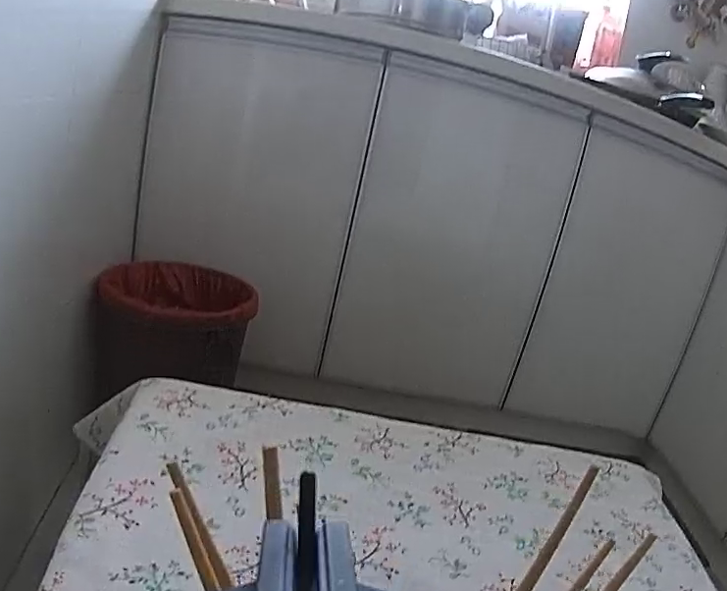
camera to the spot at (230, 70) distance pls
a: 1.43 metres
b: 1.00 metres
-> b
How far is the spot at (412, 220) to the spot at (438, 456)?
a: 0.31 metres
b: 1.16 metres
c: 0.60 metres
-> c
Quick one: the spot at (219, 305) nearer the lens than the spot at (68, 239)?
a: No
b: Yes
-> a
